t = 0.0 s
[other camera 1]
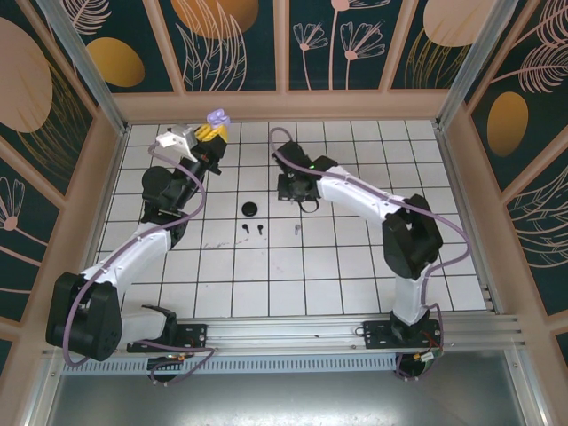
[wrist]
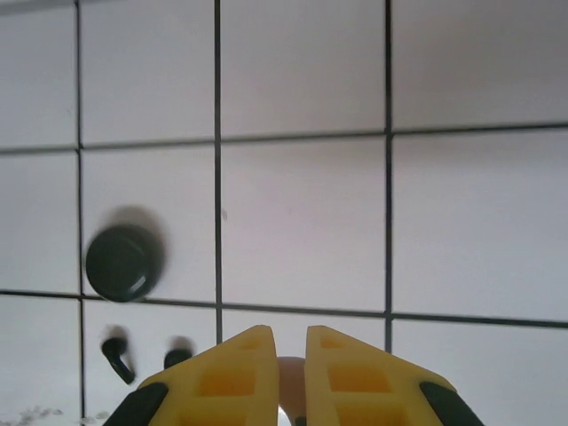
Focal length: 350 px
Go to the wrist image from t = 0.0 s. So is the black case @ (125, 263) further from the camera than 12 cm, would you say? Yes.
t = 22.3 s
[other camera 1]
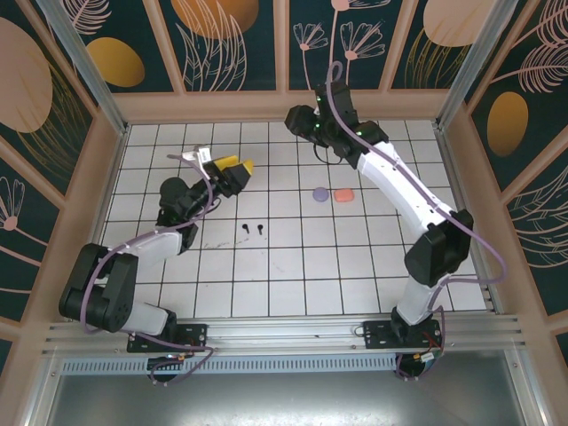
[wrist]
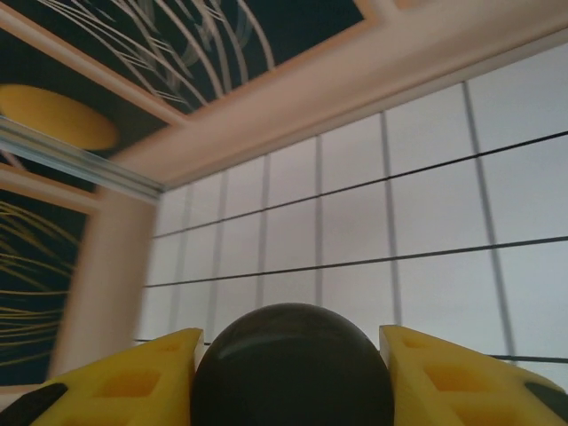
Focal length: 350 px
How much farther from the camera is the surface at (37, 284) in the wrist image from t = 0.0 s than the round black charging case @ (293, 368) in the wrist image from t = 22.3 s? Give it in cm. 16.5 cm.
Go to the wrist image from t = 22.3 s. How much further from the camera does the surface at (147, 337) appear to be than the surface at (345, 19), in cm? 26.1 cm.
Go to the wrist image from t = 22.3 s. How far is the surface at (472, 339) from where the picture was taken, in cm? 32.5 cm.
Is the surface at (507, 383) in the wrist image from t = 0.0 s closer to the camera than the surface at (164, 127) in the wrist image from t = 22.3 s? Yes.
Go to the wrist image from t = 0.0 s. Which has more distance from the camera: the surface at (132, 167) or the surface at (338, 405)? The surface at (132, 167).
